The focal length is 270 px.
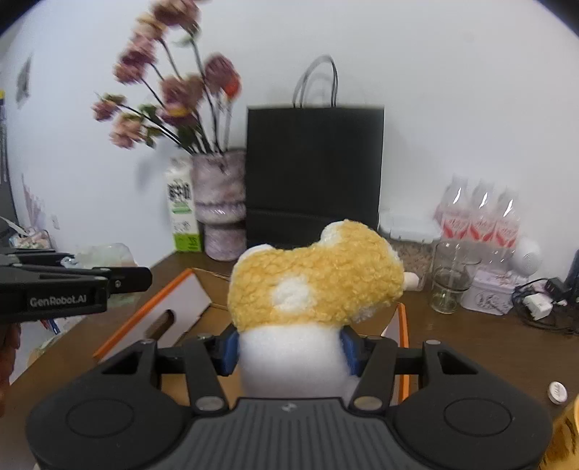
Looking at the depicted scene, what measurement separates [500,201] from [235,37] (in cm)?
68.7

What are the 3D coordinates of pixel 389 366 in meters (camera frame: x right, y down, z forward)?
(0.031, 0.032, 0.075)

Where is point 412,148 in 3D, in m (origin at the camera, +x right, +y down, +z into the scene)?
(0.242, -0.222, 0.461)

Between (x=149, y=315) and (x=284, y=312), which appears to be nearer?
(x=284, y=312)

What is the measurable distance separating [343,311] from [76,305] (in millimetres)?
133

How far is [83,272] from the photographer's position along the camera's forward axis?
12.2 centimetres

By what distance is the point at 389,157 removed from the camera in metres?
0.49

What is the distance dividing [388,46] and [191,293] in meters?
0.59

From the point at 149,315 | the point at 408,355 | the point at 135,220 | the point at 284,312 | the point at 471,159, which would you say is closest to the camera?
the point at 408,355

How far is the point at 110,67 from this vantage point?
0.58 metres

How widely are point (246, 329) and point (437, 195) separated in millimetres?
517

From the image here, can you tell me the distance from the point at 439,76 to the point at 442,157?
171mm

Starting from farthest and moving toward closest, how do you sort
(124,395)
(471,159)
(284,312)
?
1. (471,159)
2. (284,312)
3. (124,395)

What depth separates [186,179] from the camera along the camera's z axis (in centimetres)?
56.7

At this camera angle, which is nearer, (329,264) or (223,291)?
(329,264)

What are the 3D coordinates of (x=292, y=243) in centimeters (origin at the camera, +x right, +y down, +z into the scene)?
(0.5, -3.4, 51.8)

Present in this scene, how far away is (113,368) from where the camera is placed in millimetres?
66

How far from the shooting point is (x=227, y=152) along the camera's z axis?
491 millimetres

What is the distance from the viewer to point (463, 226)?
436 mm

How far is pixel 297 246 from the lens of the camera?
20.42 inches

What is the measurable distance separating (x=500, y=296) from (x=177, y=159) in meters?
0.76

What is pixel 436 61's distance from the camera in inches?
13.95

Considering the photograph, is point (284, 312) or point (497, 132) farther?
point (497, 132)
